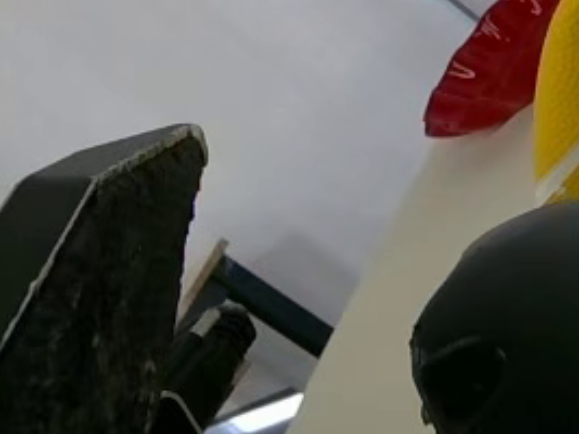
**Question:** How far off is the surface at 543,137 from whoever took this picture?
A: 16.7 centimetres B: 26.1 centimetres C: 10.7 centimetres D: 6.8 centimetres
**Answer:** B

**Question:** The surface at 564,64 is how far from the camera?
A: 5.6 centimetres B: 11.7 centimetres C: 24.4 centimetres
**Answer:** C

**Question:** What's the camera's distance to the surface at 57,339?
A: 7.0 centimetres B: 10.5 centimetres C: 4.6 centimetres D: 15.8 centimetres
**Answer:** A

**Question:** Is the surface at 426,20 in excess of 50 centimetres from the lens?
A: Yes B: No
**Answer:** A

**Question:** Tell me the distance between the camera and the surface at 554,391.
A: 3.6 centimetres B: 7.6 centimetres
**Answer:** B

**Question:** Tell which is farther away: the surface at 126,215 or the surface at 541,189.
A: the surface at 126,215 B: the surface at 541,189
**Answer:** B

